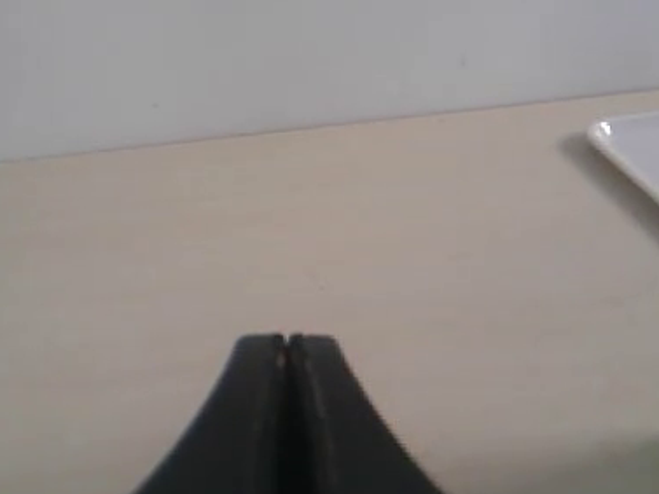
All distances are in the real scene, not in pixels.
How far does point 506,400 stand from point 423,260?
0.13 metres

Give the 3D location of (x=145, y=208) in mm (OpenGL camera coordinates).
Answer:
(-128, 27, -594)

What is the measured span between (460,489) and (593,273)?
7.41 inches

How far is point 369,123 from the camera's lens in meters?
0.71

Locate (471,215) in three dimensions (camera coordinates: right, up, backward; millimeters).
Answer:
(93, 21, -574)

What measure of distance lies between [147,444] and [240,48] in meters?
0.35

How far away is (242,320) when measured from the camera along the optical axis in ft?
1.58

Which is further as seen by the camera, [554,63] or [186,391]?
[554,63]

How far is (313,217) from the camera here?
0.58 meters

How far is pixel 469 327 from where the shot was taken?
0.47 meters

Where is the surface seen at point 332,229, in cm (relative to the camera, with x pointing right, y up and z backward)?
(0.2, 1.1, -56.3)

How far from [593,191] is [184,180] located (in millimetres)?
289

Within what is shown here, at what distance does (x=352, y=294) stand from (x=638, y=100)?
36.8cm

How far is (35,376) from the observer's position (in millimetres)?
447

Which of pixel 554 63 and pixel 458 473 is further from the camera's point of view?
pixel 554 63

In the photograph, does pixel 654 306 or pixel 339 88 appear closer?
pixel 654 306

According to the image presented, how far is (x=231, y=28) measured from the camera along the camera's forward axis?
649 mm

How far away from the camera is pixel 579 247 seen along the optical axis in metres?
0.54

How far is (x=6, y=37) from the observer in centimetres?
61.4

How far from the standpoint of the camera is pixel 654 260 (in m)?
0.52

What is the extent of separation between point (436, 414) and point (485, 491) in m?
0.05
